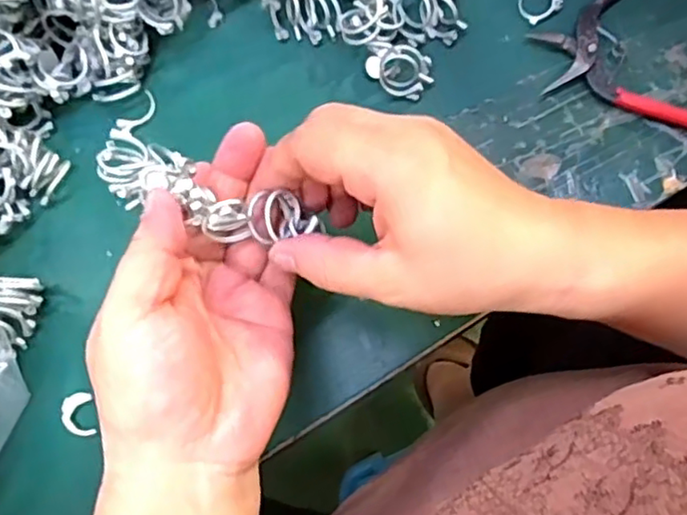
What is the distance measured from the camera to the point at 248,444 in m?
0.237

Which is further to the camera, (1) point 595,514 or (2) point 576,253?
(2) point 576,253

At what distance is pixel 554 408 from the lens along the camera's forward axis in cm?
29.8

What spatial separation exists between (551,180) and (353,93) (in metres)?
0.118

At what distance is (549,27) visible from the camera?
34.9 centimetres

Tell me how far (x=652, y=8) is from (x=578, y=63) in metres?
0.058

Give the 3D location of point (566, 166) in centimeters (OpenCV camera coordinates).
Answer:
(11.7, -4.7, 32.8)

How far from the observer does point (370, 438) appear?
38.41 inches

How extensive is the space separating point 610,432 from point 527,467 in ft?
0.110

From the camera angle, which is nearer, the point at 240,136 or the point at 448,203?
the point at 448,203

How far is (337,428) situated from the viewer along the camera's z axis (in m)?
1.002

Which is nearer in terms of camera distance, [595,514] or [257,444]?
[595,514]

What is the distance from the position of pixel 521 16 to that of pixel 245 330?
0.767 ft

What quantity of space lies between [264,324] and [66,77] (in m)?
0.194

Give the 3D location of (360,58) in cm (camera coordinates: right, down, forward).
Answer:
(1.0, -10.8, 35.6)

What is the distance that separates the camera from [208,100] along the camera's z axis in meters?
0.371

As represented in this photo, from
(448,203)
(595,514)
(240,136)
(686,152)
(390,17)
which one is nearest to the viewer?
(595,514)

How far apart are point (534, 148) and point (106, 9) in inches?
9.00

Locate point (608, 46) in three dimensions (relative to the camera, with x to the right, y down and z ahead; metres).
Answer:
(0.143, -0.114, 0.339)

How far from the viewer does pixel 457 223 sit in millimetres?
224

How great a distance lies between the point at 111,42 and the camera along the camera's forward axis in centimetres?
35.5

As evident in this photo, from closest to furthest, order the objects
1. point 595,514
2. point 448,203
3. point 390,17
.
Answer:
point 595,514, point 448,203, point 390,17

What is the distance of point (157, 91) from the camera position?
0.373 meters
